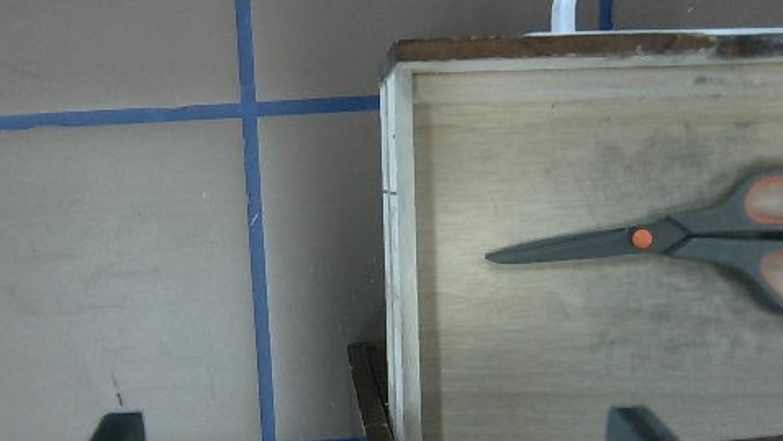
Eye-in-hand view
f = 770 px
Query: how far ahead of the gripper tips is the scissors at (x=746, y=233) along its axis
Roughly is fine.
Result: To be level with the scissors at (x=746, y=233), the gripper must still advance 0.25 metres.
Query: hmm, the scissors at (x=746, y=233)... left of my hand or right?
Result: Horizontally, the scissors at (x=746, y=233) is offset from the gripper to the right.
